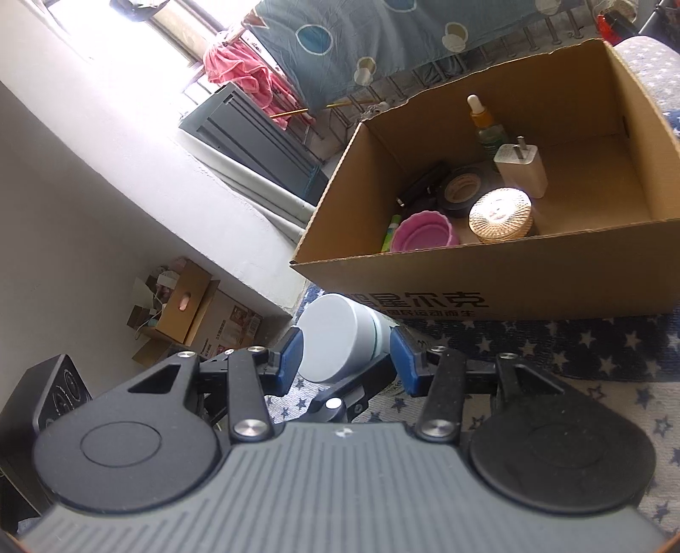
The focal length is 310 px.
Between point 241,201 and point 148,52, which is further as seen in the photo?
point 148,52

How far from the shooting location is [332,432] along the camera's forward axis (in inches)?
2.26

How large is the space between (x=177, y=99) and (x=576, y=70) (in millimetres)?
2310

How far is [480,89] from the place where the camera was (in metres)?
0.30

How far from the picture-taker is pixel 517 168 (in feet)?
0.91

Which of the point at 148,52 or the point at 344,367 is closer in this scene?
the point at 344,367

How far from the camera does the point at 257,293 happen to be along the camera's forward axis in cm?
127.0

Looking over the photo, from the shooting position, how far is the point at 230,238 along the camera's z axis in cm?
119.7

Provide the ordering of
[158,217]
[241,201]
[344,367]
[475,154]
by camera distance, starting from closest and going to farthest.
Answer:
[344,367], [475,154], [158,217], [241,201]

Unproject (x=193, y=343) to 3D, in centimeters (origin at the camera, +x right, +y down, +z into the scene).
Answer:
(-62.8, 33.7, 119.1)

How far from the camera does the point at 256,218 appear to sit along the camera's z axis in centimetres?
130.2

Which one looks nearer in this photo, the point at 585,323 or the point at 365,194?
the point at 585,323

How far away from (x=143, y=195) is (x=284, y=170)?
78.2 centimetres

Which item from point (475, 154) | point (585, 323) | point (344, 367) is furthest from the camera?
point (475, 154)

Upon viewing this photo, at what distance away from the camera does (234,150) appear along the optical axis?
134.7 cm

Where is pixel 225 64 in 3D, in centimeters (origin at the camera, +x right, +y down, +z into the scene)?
(-82.7, -137.4, 179.9)

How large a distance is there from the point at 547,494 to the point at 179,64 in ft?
8.84

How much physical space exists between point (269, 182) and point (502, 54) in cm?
156.5

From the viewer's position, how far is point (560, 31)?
116.8cm

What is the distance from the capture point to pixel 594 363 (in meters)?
0.18

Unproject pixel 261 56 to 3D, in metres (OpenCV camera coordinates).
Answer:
(-0.590, -1.457, 1.867)

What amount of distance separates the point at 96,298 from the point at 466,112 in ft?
5.45

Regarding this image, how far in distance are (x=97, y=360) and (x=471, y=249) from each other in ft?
5.55
